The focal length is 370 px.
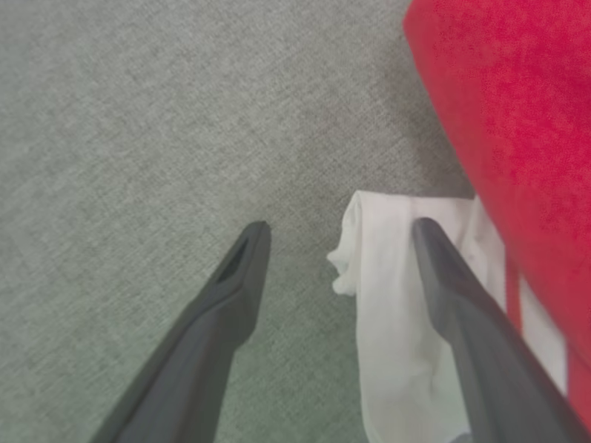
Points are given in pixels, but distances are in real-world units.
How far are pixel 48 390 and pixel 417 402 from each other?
0.118 metres

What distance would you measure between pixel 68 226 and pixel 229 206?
5.6 cm

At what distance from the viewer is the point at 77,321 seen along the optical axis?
13.3cm

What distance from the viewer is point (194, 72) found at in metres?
0.145

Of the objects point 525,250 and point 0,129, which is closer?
point 525,250

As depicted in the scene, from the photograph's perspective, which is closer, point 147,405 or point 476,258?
point 147,405

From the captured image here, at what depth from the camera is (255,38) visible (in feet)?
0.475

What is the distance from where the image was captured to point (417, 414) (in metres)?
0.100

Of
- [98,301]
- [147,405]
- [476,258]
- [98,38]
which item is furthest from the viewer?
[98,38]

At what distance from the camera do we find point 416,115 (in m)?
0.131

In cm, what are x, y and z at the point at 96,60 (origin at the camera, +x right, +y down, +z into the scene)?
(-7.8, -6.4, 15.3)

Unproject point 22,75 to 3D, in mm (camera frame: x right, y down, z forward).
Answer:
(-108, -59, 157)

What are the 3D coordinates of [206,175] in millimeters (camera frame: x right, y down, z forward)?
(-31, -17, 137)

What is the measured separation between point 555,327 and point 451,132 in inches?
2.28

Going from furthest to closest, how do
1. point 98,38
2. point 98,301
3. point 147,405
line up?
point 98,38
point 98,301
point 147,405

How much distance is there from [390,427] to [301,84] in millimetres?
120

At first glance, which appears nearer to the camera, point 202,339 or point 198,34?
point 202,339

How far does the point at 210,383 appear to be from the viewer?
0.074m

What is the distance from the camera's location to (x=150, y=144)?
142 millimetres

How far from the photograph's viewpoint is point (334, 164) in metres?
0.132

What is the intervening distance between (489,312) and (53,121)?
163 millimetres

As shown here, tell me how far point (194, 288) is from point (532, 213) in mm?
106

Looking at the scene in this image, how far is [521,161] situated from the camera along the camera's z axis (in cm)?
7.4
